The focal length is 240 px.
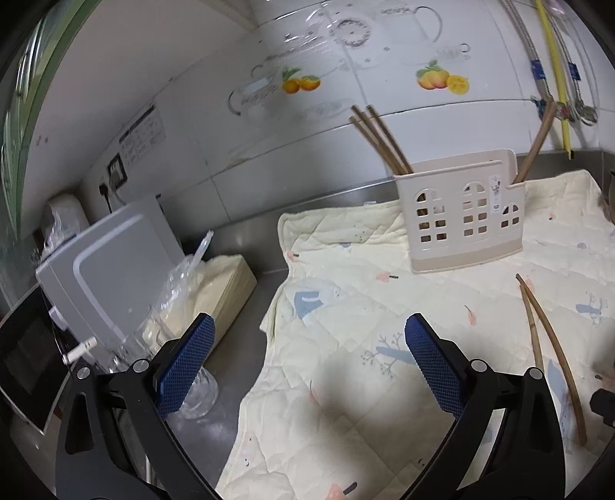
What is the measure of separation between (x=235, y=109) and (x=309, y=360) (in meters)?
0.42

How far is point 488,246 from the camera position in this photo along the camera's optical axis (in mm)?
259

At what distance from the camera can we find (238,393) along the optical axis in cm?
23.7

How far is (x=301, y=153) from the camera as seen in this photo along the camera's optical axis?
0.39 metres

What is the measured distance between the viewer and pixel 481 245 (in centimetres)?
26.1

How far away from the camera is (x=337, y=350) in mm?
244

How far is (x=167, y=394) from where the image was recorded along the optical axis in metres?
0.06

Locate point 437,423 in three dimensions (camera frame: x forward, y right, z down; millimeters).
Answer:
(131, 104, 141)

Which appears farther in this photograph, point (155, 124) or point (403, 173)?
point (155, 124)

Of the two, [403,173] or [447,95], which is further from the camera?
[447,95]

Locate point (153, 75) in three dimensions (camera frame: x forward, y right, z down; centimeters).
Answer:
(28.4, -29.7, -32.9)

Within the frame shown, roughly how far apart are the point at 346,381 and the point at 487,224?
0.26m

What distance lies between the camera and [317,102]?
1.126 feet

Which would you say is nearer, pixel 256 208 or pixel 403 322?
pixel 403 322

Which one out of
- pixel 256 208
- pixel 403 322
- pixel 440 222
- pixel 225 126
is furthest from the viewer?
pixel 256 208

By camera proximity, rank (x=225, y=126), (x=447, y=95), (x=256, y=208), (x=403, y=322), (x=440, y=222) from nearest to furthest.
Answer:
(x=403, y=322), (x=440, y=222), (x=447, y=95), (x=225, y=126), (x=256, y=208)

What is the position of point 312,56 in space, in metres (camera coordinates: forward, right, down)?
(0.302, 0.004, -0.322)

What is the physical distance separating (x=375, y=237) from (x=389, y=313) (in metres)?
0.15

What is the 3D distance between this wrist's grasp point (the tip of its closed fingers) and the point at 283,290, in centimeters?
22.8

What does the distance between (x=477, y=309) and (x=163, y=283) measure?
495mm

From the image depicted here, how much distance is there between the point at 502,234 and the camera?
246 millimetres

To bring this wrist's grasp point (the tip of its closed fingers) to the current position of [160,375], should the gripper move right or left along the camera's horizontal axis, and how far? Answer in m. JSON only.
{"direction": "left", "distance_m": 0.052}

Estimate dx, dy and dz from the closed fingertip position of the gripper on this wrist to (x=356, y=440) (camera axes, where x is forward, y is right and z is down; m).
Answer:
(0.015, 0.039, 0.123)

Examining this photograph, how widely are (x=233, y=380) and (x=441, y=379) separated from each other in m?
0.27

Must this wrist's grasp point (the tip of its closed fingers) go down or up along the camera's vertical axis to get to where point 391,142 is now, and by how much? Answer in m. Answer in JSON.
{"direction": "up", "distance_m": 0.150}

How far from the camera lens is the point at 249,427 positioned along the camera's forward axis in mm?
179

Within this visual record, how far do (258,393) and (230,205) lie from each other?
36.9cm
